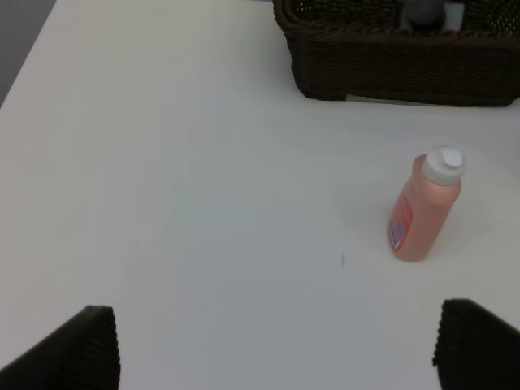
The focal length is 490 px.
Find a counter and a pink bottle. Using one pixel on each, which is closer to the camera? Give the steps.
Counter: at (202, 162), depth: about 47.7 cm
Pink bottle: at (423, 213), depth: about 35.5 cm
Comparison: 35.5 < 47.7
Closer to the camera: pink bottle
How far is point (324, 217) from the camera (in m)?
0.439
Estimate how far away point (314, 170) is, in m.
0.474
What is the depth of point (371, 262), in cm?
41.1
